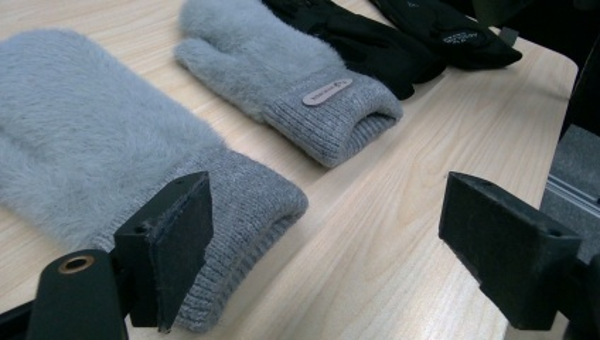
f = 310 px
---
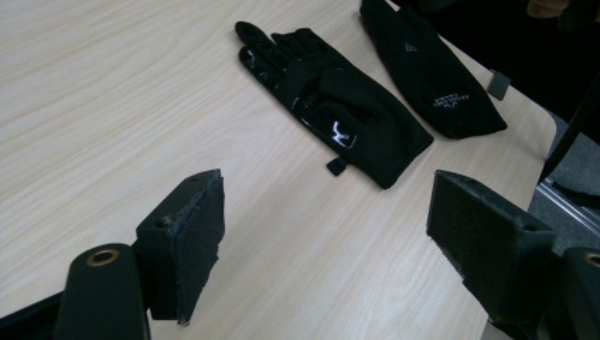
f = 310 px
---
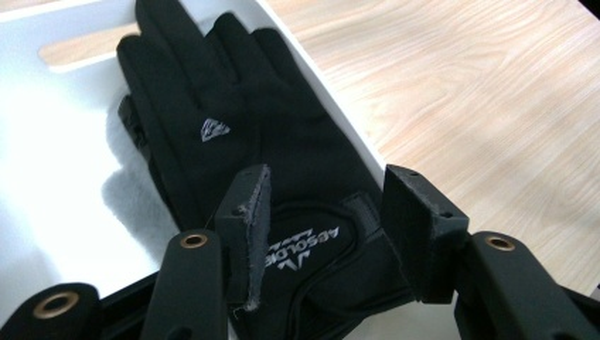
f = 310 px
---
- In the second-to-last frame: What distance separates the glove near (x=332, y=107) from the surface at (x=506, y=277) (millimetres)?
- About 233 mm
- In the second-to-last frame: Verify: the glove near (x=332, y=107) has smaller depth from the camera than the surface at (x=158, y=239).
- No
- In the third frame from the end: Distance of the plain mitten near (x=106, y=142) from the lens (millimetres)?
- About 157 mm
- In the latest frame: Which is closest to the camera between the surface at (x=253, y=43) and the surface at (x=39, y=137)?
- The surface at (x=253, y=43)
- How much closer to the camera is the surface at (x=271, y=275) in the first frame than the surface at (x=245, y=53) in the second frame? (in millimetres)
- 139 mm
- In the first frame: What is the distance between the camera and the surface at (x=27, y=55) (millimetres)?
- About 186 mm
